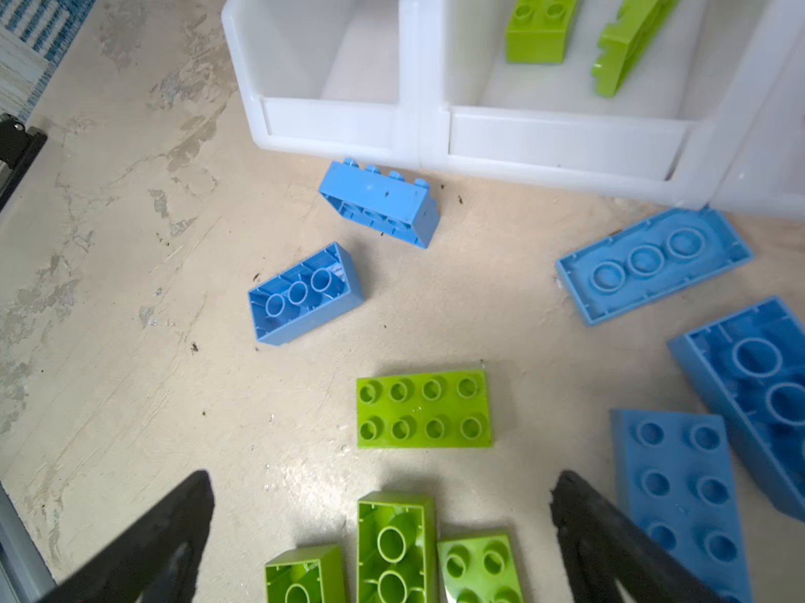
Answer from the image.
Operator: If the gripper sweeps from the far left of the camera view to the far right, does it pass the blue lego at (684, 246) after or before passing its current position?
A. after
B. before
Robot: A. after
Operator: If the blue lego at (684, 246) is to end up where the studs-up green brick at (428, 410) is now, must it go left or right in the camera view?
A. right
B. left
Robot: B. left
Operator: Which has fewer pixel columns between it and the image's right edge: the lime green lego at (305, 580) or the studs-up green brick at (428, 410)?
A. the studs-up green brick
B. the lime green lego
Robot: A. the studs-up green brick
